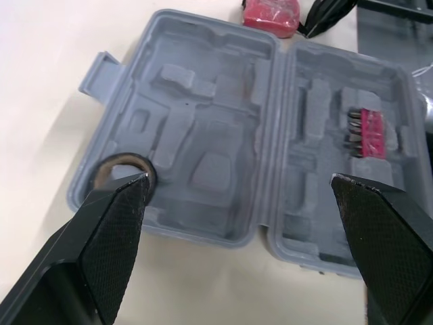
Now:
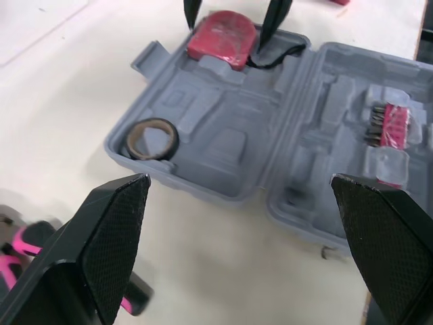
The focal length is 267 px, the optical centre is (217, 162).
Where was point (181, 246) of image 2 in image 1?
[187, 305]
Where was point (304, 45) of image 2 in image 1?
[272, 44]
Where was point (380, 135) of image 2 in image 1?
[361, 144]
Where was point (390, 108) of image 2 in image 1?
[365, 114]
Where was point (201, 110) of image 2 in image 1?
[175, 135]
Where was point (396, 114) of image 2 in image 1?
[372, 120]
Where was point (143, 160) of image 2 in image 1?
hidden
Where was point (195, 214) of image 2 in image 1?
[195, 264]
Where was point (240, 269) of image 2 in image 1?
[254, 315]
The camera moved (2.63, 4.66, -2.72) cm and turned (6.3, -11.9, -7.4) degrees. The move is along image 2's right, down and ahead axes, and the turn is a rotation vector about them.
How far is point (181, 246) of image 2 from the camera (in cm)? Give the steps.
Match in image 1: (187, 305)
Lens distortion: small
With the camera's turn undone = (187, 305) rotated by (-6.3, 11.9, 7.4) degrees = (221, 342)
Disparity in y = 342 − 246 = 96 px
Pixels from centre = 342 − 162 = 180 px
Depth = (focal length × move down − pixels from centre × move ahead) ÷ disparity = (267 × 4.66 − 180 × (-2.72)) ÷ 96 = (1244.22 − (-489.6)) ÷ 96 = 1733.82 ÷ 96 = 18.1 cm
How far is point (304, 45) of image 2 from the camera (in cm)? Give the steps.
Match in image 1: (272, 44)
Lens distortion: small
With the camera's turn undone = (272, 44) rotated by (-6.3, 11.9, 7.4) degrees = (343, 82)
Disparity in x = 343 − 304 = 39 px
Pixels from centre = 343 − 217 = 126 px
Depth = (focal length × move right − pixels from centre × move ahead) ÷ disparity = (267 × 2.63 − 126 × (-2.72)) ÷ 39 = (702.21 − (-342.72)) ÷ 39 = 1044.93 ÷ 39 = 26.8 cm
